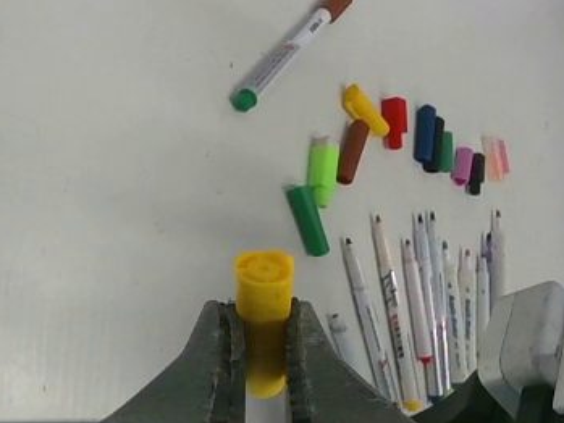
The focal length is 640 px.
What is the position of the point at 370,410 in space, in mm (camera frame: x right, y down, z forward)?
(12, 26, 82)

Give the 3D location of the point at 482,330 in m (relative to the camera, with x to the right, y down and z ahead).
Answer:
(0.162, 0.096, 0.512)

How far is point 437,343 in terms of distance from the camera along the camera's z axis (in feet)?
1.47

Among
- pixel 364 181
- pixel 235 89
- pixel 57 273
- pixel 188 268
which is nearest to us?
pixel 57 273

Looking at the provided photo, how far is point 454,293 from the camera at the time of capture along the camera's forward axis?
0.47 meters

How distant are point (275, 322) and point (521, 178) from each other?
544 millimetres

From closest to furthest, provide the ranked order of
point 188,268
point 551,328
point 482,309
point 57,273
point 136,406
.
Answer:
point 136,406
point 551,328
point 57,273
point 188,268
point 482,309

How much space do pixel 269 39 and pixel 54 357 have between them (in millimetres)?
203

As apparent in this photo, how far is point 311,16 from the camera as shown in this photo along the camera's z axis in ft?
1.25

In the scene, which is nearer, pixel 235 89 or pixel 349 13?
pixel 235 89

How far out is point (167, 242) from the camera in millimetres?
281

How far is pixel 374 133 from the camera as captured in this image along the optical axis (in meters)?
0.41

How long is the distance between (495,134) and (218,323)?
50.9cm

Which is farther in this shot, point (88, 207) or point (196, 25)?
point (196, 25)

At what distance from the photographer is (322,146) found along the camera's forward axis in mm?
364

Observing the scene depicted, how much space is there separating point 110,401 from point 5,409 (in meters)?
0.04

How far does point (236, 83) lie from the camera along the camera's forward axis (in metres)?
0.33

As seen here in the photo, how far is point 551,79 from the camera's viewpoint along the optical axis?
719mm

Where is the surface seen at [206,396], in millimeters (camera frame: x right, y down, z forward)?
(-11, 26, 87)

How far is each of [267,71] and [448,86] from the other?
0.757ft

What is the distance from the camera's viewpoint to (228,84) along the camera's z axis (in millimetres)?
321

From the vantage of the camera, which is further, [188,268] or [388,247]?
[388,247]

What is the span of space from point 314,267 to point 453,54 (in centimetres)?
26.1
